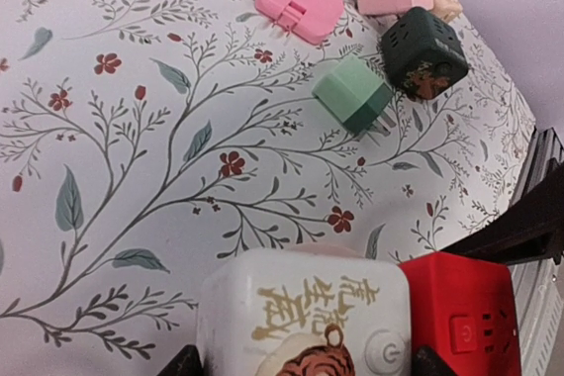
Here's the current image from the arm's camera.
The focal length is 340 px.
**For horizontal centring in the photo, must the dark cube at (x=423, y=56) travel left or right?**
left

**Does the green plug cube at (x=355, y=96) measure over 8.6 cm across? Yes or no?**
no

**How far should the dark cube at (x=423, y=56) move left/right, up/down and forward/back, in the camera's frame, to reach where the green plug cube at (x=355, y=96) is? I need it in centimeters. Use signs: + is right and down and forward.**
-6.2, 4.6, -3.2

